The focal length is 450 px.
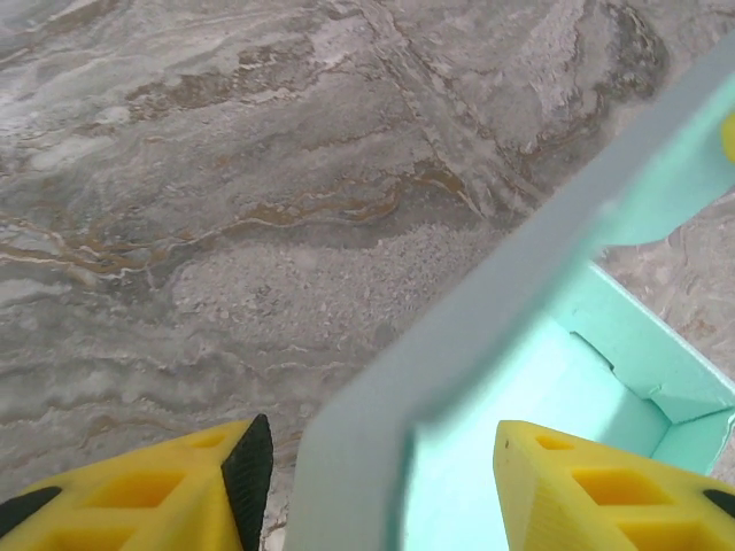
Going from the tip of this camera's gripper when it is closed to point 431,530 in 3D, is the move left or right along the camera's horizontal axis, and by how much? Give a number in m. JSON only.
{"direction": "right", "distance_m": 0.022}

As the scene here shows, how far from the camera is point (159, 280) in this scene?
8.31 inches

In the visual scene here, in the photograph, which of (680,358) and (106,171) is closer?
(680,358)

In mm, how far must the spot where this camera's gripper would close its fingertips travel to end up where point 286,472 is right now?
110

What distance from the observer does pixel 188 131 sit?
0.817 ft

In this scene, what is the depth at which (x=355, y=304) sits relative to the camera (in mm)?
221

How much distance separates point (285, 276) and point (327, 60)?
0.154 m

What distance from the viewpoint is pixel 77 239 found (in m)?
0.213

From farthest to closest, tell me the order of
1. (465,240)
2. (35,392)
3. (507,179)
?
(507,179), (465,240), (35,392)

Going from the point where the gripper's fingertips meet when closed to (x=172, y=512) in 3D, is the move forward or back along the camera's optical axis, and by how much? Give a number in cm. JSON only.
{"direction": "back", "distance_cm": 3.5}

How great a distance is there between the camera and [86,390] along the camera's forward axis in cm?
18.7

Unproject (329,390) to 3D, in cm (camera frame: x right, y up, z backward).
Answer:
(-2.0, -5.1, -20.2)

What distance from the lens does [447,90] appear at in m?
0.294

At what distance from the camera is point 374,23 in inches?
12.22

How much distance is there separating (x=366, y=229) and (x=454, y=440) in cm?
11.3

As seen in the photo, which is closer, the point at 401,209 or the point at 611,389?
the point at 611,389

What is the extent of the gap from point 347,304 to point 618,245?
165mm

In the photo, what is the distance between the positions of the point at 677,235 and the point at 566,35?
6.94 inches

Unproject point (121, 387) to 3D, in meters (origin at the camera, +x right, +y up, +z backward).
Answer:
(-0.107, -0.047, -0.189)

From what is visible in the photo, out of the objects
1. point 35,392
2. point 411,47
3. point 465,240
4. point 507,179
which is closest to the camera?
point 35,392

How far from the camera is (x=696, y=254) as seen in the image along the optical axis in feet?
0.883

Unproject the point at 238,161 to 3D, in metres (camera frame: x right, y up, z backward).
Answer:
(-0.074, 0.063, -0.246)

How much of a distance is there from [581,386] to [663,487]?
0.165 metres

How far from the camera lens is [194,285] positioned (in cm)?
21.3

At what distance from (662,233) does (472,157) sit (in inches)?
4.85

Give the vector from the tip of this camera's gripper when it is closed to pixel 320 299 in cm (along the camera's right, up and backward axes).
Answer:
(-2.7, 2.4, -12.7)

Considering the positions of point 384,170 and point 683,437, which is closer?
point 683,437
